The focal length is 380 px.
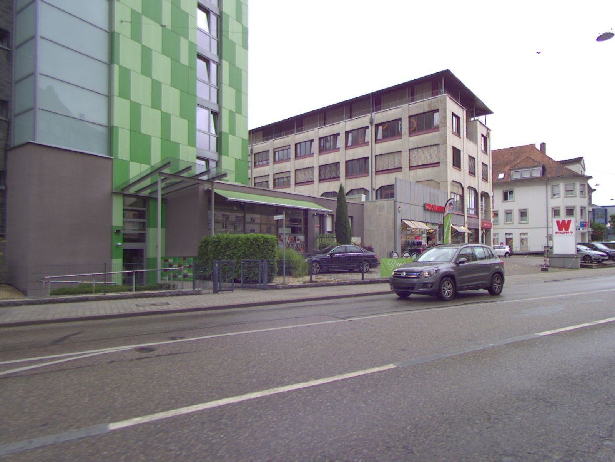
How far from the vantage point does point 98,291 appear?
1289 centimetres

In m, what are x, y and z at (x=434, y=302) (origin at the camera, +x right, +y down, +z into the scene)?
(3.30, 1.77, 9.67)

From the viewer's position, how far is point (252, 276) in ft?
47.4

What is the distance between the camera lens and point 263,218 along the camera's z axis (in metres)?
24.4

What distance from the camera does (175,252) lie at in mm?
17883

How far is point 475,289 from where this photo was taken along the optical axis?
12603 millimetres

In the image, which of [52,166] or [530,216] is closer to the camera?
[52,166]

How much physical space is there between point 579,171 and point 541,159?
8358mm

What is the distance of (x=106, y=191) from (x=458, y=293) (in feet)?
46.6

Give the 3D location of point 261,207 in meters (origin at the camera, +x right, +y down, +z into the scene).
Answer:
(-2.91, -1.44, 24.36)

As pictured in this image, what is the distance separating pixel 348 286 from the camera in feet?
44.2

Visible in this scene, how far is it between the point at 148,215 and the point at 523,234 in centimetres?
5705

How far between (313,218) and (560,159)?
54.8 m

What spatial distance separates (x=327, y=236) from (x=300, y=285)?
29.7 ft

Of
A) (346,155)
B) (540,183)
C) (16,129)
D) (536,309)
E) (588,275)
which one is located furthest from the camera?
(540,183)

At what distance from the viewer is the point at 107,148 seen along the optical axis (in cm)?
1639

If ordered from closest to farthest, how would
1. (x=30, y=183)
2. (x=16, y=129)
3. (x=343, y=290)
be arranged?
(x=343, y=290), (x=30, y=183), (x=16, y=129)

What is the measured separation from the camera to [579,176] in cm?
5311

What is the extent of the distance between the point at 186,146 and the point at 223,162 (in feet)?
7.97

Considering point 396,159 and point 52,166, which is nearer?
point 52,166

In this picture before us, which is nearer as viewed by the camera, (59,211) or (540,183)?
(59,211)

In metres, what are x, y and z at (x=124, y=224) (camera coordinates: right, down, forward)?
(-8.16, -0.26, 17.29)

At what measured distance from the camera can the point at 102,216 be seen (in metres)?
16.0
